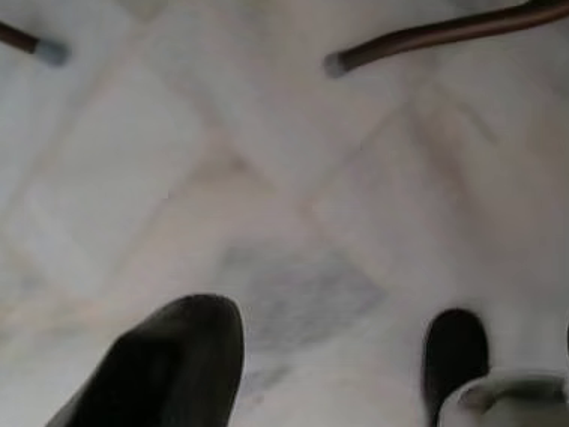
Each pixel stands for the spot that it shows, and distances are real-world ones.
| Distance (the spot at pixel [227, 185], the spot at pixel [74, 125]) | 19.0 cm |
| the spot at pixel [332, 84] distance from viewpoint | 68.3 cm |
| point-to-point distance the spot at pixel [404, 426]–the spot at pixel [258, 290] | 21.4 cm |
